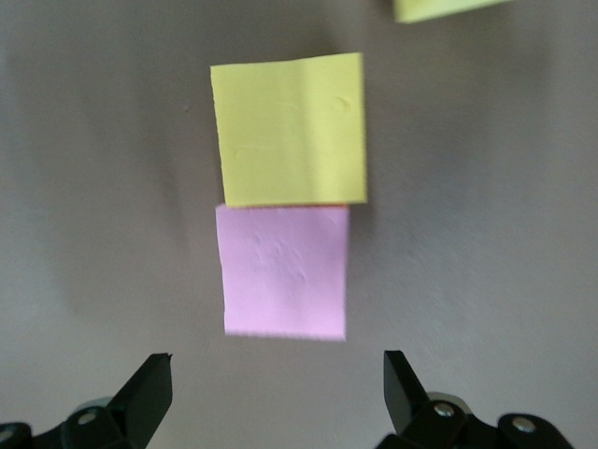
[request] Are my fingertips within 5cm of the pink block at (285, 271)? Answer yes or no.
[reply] Yes
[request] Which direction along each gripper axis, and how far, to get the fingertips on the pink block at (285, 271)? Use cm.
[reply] Shift 0.3cm right, 3.7cm up and 1.1cm forward.
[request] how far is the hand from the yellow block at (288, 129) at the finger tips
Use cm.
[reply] About 10.1cm straight-line.
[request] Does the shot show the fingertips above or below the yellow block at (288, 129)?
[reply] The fingertips appear below the yellow block at (288, 129) in the shot.
